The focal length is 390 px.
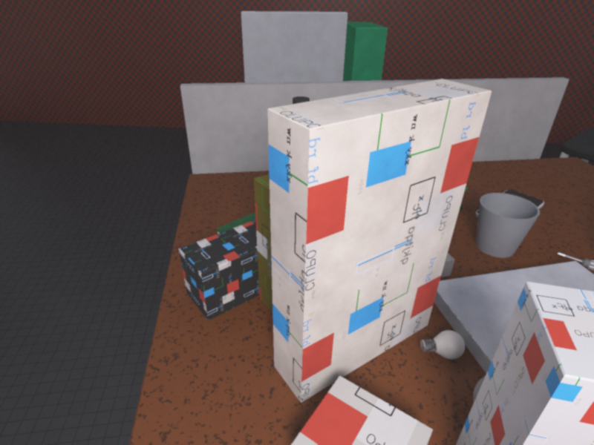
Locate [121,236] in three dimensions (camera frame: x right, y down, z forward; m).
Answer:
(-0.806, 0.063, 1.789)

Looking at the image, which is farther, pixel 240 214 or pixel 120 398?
pixel 120 398

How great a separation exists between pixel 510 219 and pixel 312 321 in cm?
38.4

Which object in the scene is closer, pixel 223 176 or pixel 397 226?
pixel 397 226

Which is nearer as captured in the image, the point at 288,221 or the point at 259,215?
the point at 288,221

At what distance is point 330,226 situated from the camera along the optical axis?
302mm

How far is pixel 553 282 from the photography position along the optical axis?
538 millimetres

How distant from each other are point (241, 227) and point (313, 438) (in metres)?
0.289

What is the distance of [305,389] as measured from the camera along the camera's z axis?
396 mm

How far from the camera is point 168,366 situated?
0.439 metres

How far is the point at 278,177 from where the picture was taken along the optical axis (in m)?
0.302

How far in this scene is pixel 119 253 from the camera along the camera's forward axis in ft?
5.513

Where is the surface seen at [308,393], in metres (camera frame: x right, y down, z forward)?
(0.012, 0.177, 0.403)

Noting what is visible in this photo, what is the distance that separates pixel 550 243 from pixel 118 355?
1.208 metres

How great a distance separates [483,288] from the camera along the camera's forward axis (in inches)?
20.71

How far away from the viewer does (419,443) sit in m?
0.330

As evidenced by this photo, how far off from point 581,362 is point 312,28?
1.858 m

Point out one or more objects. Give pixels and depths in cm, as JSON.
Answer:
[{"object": "cup", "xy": [501, 228], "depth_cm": 58.6}, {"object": "box", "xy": [363, 220], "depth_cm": 32.2}, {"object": "bulb", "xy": [445, 345], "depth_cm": 43.8}]
